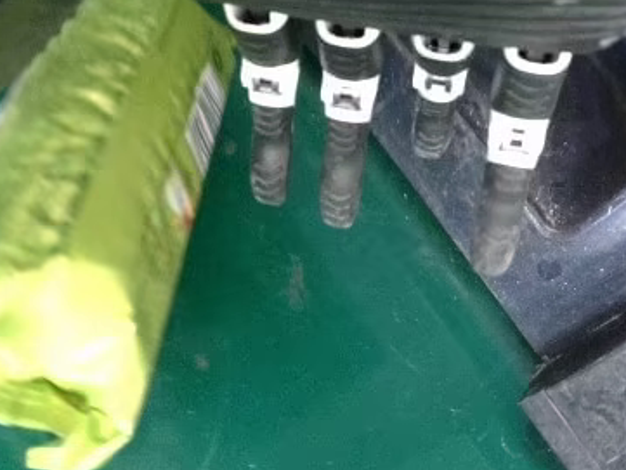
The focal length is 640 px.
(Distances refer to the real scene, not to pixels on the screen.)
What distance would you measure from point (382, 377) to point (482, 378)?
0.05m

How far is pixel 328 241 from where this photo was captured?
221 mm

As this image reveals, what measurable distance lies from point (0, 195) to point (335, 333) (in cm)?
11.8

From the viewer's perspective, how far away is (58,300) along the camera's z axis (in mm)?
107

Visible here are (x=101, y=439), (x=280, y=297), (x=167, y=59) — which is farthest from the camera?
(x=280, y=297)

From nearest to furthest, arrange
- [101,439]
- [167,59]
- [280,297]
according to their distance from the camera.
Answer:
[101,439]
[167,59]
[280,297]

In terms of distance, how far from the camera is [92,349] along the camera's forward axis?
0.372ft

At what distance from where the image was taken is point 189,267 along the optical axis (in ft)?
0.60

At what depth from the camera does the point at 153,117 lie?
13.9 cm

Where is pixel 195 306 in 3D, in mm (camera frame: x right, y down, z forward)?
(-33, 20, 176)

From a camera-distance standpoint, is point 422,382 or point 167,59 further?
point 422,382

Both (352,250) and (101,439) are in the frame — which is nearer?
(101,439)

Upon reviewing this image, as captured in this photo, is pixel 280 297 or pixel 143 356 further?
pixel 280 297

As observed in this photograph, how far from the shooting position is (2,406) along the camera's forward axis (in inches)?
4.34

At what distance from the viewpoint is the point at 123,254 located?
0.12 metres

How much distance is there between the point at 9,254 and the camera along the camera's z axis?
0.339 feet

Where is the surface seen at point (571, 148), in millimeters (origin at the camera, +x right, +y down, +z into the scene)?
(123, -40, 285)

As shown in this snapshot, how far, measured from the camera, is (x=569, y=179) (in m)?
0.26

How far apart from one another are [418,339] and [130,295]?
12.6 centimetres

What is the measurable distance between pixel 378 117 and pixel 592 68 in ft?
0.81

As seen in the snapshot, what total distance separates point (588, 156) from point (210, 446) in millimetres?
231

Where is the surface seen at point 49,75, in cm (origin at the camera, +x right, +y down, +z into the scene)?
(-5.9, -3.4, 13.2)

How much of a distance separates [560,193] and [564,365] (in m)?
0.07
